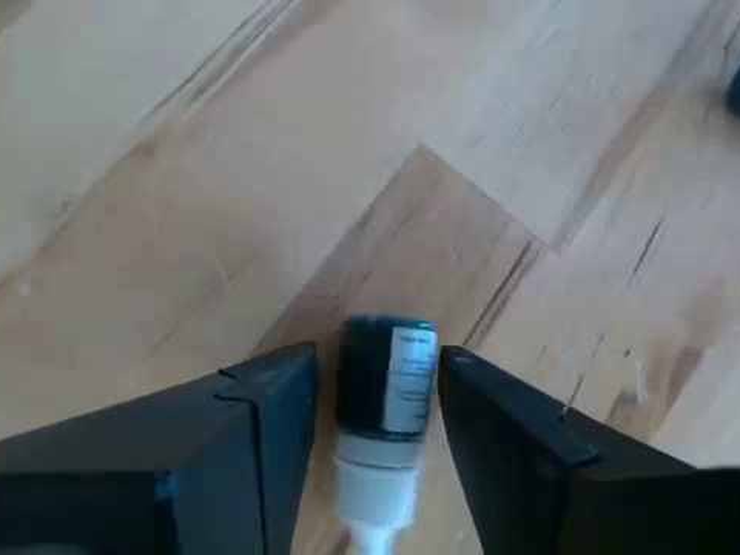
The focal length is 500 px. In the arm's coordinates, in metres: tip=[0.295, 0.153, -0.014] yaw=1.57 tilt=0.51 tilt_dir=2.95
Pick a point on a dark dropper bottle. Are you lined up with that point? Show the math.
Dark dropper bottle: pixel (384, 384)
Where the gripper would land: (384, 364)
Error right in the image ≈ -0.003 m
Error up in the image ≈ -0.003 m
Image right, in the arm's axes = (cos(yaw), sin(yaw)) = (cos(1.57), sin(1.57)) = (0.001, 1.000)
Image up, in the arm's axes = (-sin(yaw), cos(yaw)) = (-1.000, 0.001)
Move = error right × image right + error up × image up = -0.003 × (0.001, 1.000) + (-0.003) × (-1.000, 0.001) = (0.003, -0.003) m
Goal = tip + move = (0.295, 0.153) + (0.003, -0.003) = (0.298, 0.150) m
Length of the move = √(0.003² + (-0.003)²) = 0.004 m
Lined up (within 0.02 m)? 0.004 < 0.02, so yes
